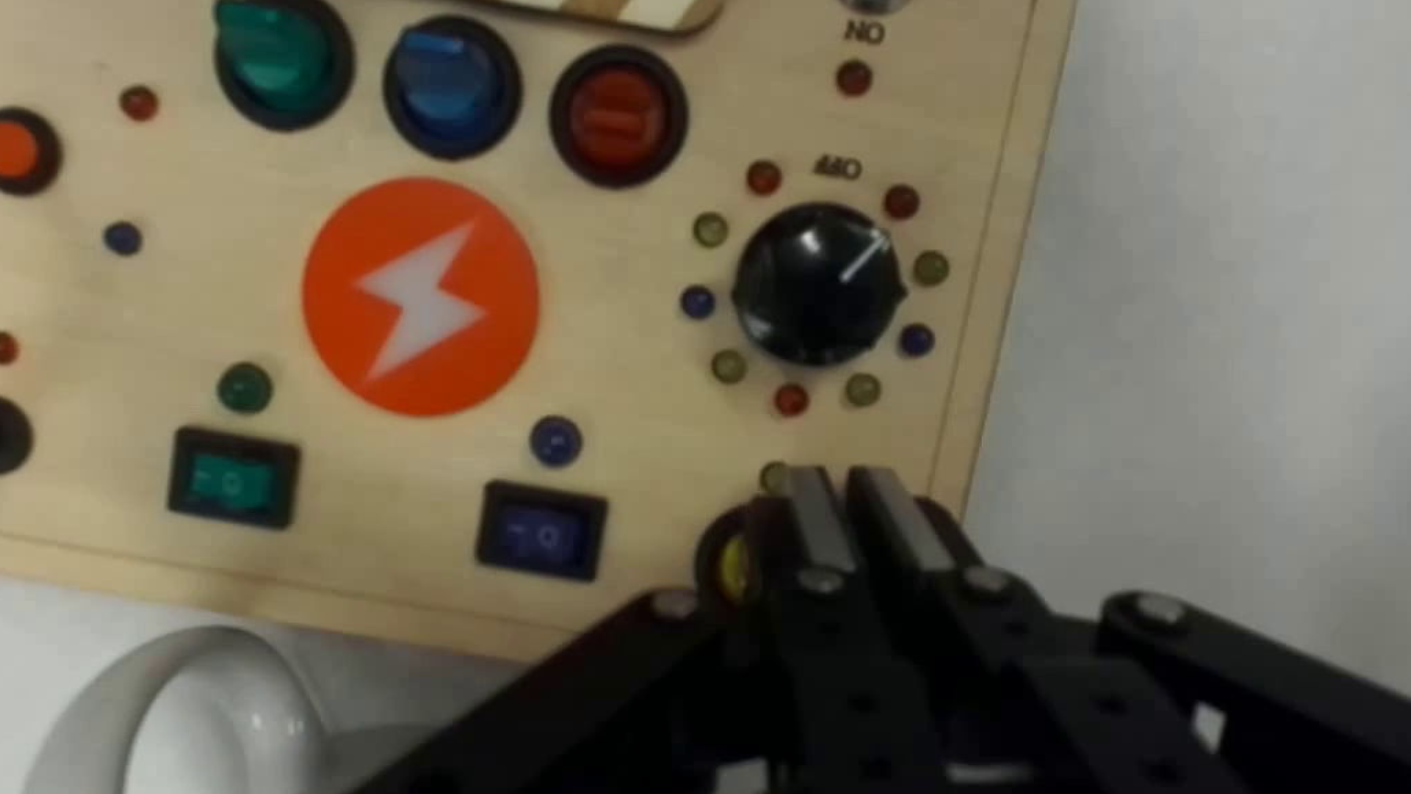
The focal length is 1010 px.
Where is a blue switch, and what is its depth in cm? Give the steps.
Position in the image: (451, 66)
Edges: (387, 88), (519, 88)
Apparent span = 519 - 387 = 132 px
Actual span ≈ 2.1 cm
Distance = focal length · actual span / apparent span = 1010 · 2.1 / 132 = 16.1 cm
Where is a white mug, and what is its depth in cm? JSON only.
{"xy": [305, 765], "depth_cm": 19.0}
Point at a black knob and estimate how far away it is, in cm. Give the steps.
Position in the image: (817, 292)
Edges: (746, 247), (891, 323)
Apparent span = √((891 - 746)² + (323 - 247)²) = 164 px
Actual span ≈ 2.6 cm
Distance = focal length · actual span / apparent span = 1010 · 2.6 / 164 = 16.0 cm
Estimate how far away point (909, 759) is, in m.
0.090
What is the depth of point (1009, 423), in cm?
19.8
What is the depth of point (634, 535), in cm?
17.3
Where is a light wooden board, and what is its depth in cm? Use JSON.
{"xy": [0, 32], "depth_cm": 16.6}
